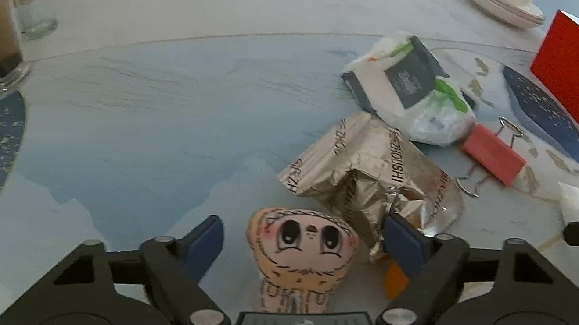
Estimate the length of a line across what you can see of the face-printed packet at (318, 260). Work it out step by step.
Physical size ≈ 4.6 cm
Opposite edges: (254, 260), (354, 260)
Size in pixels = 354 - 254 = 100 px
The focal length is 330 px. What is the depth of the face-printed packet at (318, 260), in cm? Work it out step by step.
Depth = focal length · physical size / size in pixels = 330 · 4.6 / 100 = 15.2 cm
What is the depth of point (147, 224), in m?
0.169
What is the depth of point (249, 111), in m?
0.248
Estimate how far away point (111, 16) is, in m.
0.343
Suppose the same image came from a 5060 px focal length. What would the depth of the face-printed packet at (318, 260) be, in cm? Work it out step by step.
Depth = focal length · physical size / size in pixels = 5060 · 4.6 / 100 = 232.8 cm
